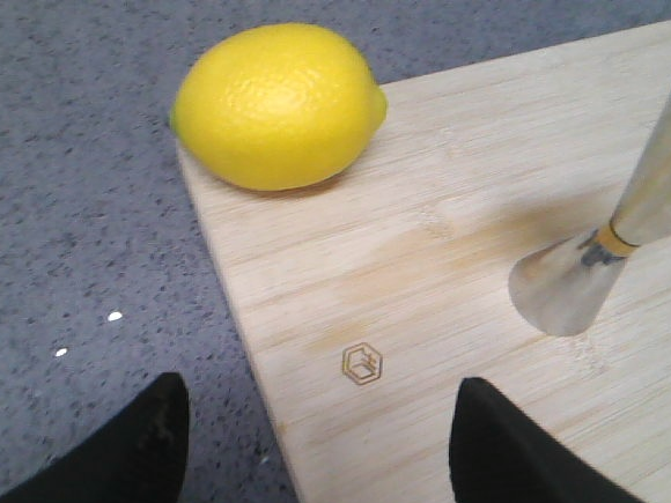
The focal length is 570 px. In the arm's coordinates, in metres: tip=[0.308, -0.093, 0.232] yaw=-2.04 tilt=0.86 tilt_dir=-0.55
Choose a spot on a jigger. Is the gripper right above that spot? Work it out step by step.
Jigger: at (613, 249)
Going straight down, the gripper lands at: (279, 487)
Error right in the picture ~ 0.114 m
Error up in the picture ~ 0.079 m
Picture right, in the arm's axes = (cos(yaw), sin(yaw)) = (cos(-2.04), sin(-2.04)) = (-0.452, -0.892)
Picture up, in the arm's axes = (-sin(yaw), cos(yaw)) = (0.892, -0.452)
Move = error right * picture right + error up * picture up = 0.114 * (-0.452, -0.892) + 0.079 * (0.892, -0.452) = (0.019, -0.137) m
New position = tip + move = (0.308, -0.093) + (0.019, -0.137) = (0.327, -0.230) m
Distance to move = sqrt(0.019**2 + (-0.137)**2) = 0.138 m
Lined up (within 0.02 m)? 0.138 >= 0.02, so no
